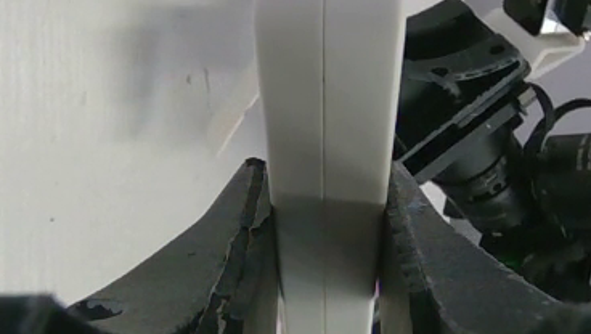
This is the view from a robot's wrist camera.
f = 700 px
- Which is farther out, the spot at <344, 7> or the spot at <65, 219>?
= spot at <65, 219>
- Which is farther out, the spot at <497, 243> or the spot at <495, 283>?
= spot at <497, 243>
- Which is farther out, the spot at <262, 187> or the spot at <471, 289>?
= spot at <262, 187>
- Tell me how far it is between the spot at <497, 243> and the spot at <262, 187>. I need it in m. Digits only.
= 0.342
